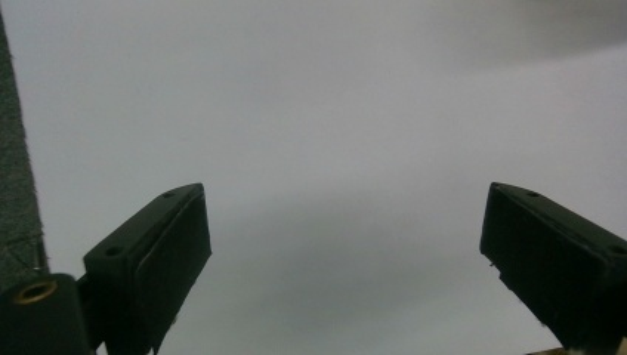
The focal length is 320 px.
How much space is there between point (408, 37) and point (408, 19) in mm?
12

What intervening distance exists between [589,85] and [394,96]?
0.145m

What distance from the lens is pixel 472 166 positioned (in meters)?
0.224

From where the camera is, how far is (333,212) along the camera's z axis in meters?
0.217

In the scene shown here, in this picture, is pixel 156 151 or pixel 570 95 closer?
pixel 156 151

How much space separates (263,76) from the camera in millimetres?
207

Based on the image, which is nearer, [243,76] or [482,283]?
[243,76]

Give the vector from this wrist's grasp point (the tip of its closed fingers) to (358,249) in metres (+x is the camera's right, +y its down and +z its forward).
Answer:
(0.021, 0.043, 0.108)

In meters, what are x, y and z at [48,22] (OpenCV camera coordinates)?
(-0.160, -0.093, 0.193)

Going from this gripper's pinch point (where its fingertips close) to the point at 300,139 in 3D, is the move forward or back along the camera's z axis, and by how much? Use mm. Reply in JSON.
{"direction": "forward", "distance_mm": 99}

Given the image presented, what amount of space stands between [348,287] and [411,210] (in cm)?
6.9

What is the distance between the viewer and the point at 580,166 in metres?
0.231

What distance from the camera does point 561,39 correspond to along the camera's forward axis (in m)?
0.224

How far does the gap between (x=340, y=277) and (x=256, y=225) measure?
68 millimetres

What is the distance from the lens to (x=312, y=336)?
0.728ft

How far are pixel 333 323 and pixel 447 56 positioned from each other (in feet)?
0.654

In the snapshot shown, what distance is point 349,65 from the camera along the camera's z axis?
0.211 m

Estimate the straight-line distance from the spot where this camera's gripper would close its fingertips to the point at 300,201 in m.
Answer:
0.104

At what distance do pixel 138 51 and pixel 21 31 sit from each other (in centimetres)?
6.8

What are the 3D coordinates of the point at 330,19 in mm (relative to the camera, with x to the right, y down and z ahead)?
(12, -102, 208)

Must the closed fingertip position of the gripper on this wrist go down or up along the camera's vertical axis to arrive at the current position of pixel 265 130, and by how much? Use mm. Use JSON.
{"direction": "up", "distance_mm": 37}

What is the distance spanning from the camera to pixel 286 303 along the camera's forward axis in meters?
0.218

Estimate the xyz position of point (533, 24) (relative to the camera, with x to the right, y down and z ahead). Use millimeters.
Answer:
(154, -106, 221)

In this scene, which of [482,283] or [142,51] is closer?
[142,51]

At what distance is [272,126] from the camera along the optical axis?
8.23 inches
